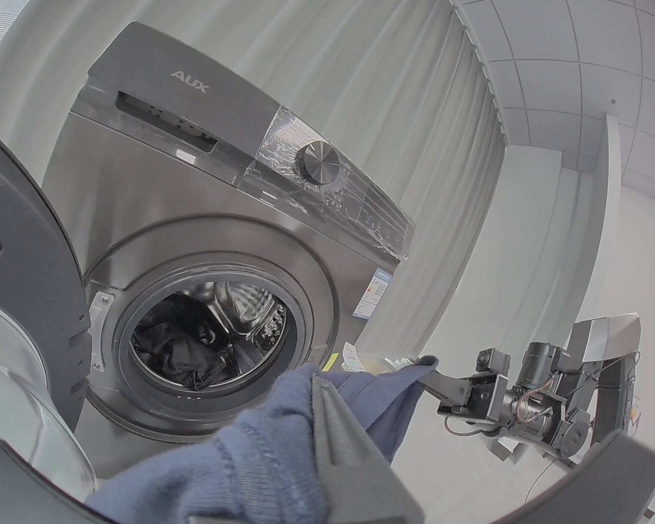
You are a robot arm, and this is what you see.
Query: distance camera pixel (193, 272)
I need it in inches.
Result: 9.8 in
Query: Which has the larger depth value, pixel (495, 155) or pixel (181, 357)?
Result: Pixel (495, 155)
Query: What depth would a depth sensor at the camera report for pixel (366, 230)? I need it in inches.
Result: 14.9 in
